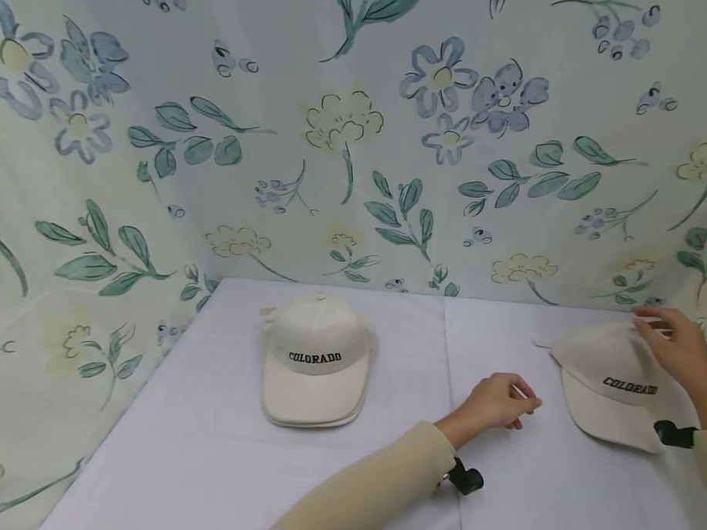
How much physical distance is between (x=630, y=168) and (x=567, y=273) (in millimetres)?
255

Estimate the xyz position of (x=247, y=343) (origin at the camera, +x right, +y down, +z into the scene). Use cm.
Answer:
(-19.5, 16.2, 70.3)

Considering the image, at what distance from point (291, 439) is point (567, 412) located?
0.46 meters

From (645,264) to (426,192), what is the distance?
0.47 metres

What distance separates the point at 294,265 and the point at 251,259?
92 mm

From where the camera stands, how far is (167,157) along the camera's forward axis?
2.138 ft

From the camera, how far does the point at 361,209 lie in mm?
668

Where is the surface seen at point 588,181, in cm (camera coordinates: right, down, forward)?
(39.0, -15.5, 56.2)

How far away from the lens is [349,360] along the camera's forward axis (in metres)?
0.59

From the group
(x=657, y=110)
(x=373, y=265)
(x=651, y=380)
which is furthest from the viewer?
(x=373, y=265)

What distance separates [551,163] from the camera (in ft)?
1.84

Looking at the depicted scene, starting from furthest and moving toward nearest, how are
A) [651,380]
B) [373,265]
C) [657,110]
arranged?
[373,265]
[651,380]
[657,110]

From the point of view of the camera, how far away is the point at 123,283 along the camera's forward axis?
58.9cm

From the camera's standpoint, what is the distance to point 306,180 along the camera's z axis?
64.1 cm

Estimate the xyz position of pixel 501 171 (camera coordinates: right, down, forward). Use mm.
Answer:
(247, -175, 580)

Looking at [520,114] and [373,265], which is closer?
[520,114]

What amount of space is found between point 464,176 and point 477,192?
0.04 metres

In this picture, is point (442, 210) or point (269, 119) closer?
point (269, 119)

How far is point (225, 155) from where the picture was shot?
636mm

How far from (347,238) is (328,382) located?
299mm

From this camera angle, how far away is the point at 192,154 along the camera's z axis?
645 millimetres

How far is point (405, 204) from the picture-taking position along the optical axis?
25.84 inches

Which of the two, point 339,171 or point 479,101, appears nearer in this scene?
point 479,101
